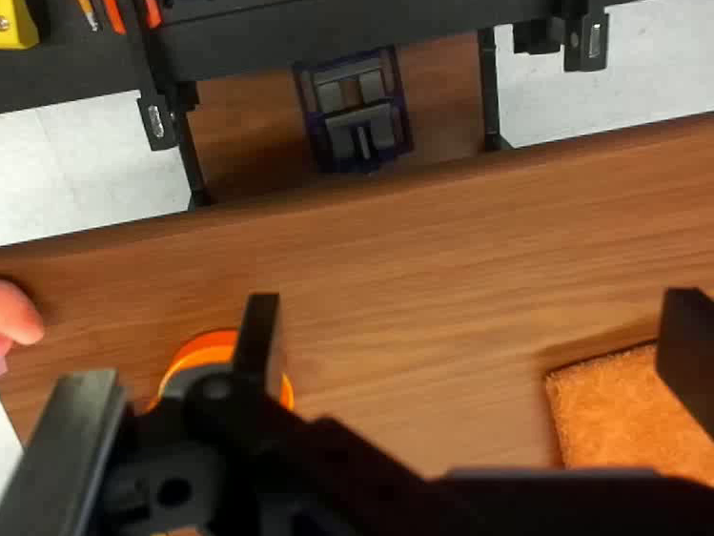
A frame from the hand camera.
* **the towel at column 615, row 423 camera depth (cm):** 53.2
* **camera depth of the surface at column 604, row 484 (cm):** 9.7
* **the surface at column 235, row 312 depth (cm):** 48.2
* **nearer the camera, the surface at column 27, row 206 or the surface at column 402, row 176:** surface at column 402, row 176
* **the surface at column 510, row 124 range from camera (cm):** 129.3
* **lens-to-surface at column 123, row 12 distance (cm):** 40.0
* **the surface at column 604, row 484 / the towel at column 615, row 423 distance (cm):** 47.1
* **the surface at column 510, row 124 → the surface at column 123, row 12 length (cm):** 99.5
